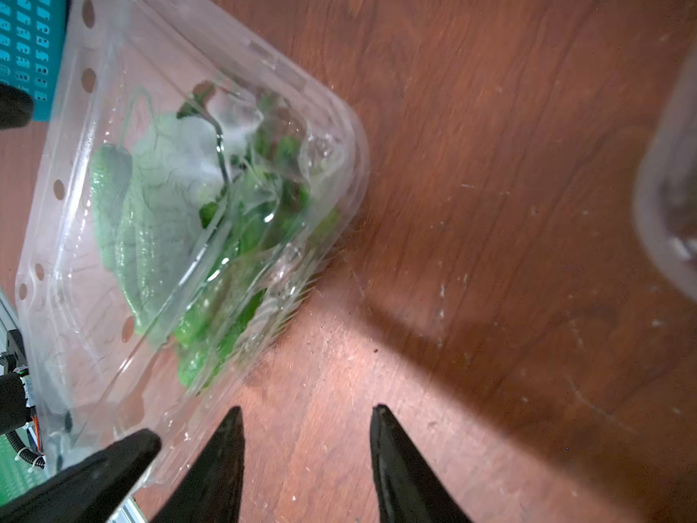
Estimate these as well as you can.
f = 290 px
- Tell me the distance from the camera to point (245, 426). (Unit: cm) Round it.
= 17
- Give me the range from the camera to point (343, 96). (Unit: cm) Round it.
= 12
- how far is point (405, 236) from point (245, 426) in real life
(Unit: cm) Round it.
= 14
- I want to know how far point (405, 236) is from the camera. (Unit: cm) Round it.
= 12
- Does point (562, 149) fall at a range of less than 17 cm from the camera?
= yep
- Can you estimate how far point (452, 369) is from point (562, 149)? (Unit: cm) Round it.
= 8
